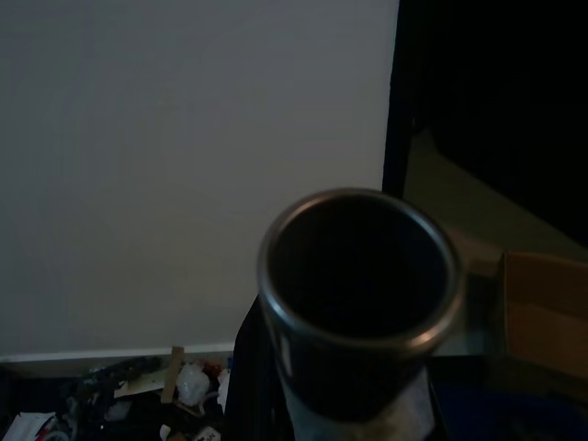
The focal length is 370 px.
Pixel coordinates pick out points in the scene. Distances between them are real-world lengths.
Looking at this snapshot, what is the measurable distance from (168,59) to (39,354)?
71.5 centimetres

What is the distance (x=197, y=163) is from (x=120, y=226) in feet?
0.536

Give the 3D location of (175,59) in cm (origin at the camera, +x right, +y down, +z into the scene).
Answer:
(-11.6, -16.7, 36.7)

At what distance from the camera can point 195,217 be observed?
515 mm

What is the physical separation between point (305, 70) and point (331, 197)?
34.4 centimetres

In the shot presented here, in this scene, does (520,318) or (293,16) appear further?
(520,318)

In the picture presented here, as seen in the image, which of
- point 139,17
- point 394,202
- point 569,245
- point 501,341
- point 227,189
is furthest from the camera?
point 569,245

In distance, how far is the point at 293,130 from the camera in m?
0.429

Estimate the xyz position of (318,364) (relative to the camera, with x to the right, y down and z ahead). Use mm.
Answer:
(5, 28, 71)

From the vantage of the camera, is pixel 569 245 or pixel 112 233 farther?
pixel 569 245

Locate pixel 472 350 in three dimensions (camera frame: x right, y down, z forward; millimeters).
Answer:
(419, 291, 822)

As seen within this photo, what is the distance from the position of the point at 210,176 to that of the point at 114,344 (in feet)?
1.599

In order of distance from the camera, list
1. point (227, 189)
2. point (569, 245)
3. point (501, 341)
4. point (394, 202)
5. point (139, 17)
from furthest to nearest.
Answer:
point (569, 245)
point (501, 341)
point (227, 189)
point (139, 17)
point (394, 202)

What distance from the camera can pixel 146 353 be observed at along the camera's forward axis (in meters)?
0.765

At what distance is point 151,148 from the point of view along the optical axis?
0.438m

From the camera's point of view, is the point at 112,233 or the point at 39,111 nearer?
the point at 39,111

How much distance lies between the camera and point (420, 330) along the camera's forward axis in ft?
0.225

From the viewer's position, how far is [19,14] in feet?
1.087

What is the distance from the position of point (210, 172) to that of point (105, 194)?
14.8cm

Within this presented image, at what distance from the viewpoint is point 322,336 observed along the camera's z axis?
0.067 meters

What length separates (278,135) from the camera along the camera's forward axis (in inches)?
17.04

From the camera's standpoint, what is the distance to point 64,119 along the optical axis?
1.339 feet
